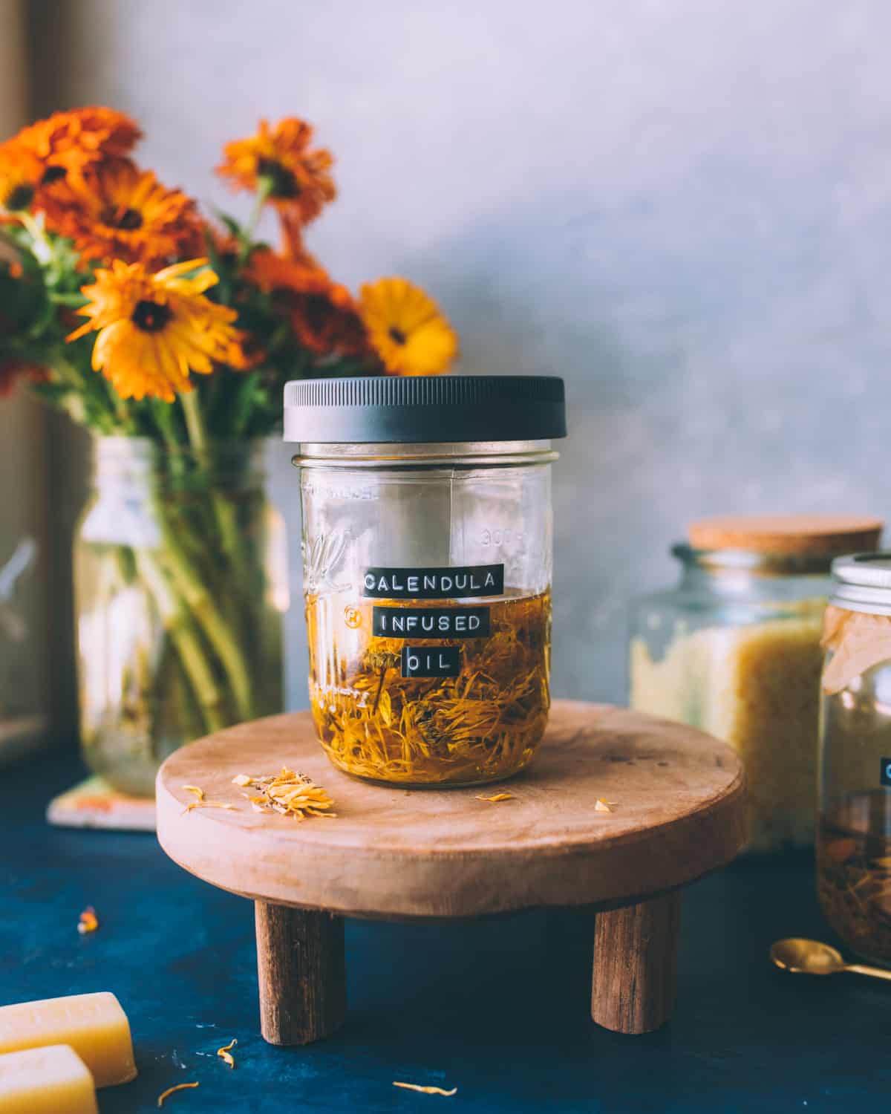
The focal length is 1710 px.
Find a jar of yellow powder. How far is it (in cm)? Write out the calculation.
Location: (748, 652)
Opposite edges: (748, 518), (751, 849)
Apparent size = √((751 − 748)² + (849 − 518)²) = 331 px
Physical size ≈ 13.6 cm
Distance from the camera = focal length × physical size ÷ apparent size = 1710 × 13.6 ÷ 331 = 70.3 cm
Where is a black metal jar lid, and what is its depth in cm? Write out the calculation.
Location: (427, 409)
Opposite edges: (286, 411), (565, 407)
Apparent size = √((565 − 286)² + (411 − 407)²) = 279 px
Physical size ≈ 8.8 cm
Distance from the camera = focal length × physical size ÷ apparent size = 1710 × 8.8 ÷ 279 = 53.9 cm
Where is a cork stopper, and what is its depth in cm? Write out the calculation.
Location: (788, 532)
Opposite edges: (688, 532), (880, 532)
Apparent size = 880 − 688 = 192 px
Physical size ≈ 7.9 cm
Distance from the camera = focal length × physical size ÷ apparent size = 1710 × 7.9 ÷ 192 = 70.4 cm
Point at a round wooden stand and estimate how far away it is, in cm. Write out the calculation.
Location: (465, 853)
Opposite edges: (180, 862), (741, 840)
Apparent size = √((741 − 180)² + (862 − 840)²) = 561 px
Physical size ≈ 17.9 cm
Distance from the camera = focal length × physical size ÷ apparent size = 1710 × 17.9 ÷ 561 = 54.6 cm
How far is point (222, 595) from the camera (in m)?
0.746
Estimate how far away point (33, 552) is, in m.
0.896
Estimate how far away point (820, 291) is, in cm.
78.2
